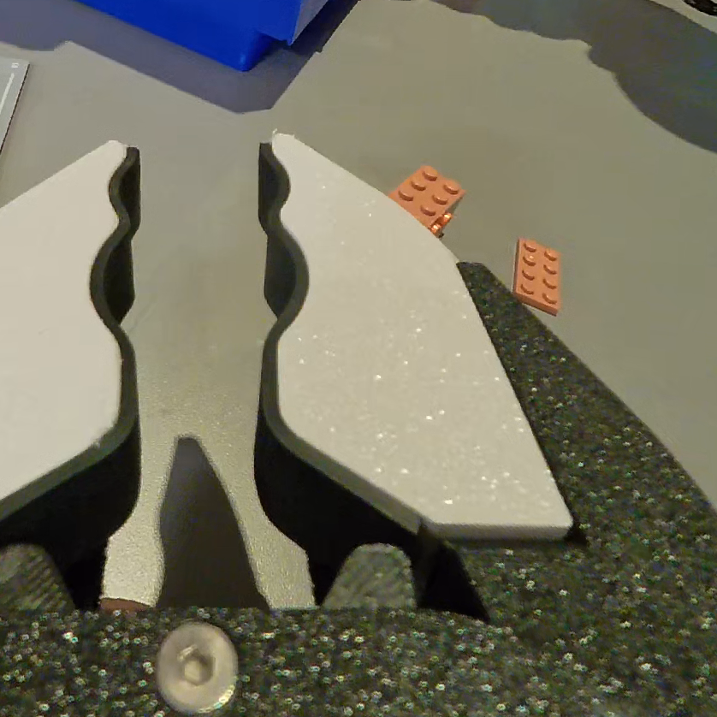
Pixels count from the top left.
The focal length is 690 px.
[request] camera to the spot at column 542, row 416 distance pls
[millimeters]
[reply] 82 millimeters.
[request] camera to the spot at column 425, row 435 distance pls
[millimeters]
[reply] 78 millimeters.
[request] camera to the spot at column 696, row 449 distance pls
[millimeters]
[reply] 260 millimeters.
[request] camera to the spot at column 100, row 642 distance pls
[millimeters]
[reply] 54 millimeters.
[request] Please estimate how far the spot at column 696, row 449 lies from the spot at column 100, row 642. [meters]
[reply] 0.238 meters.
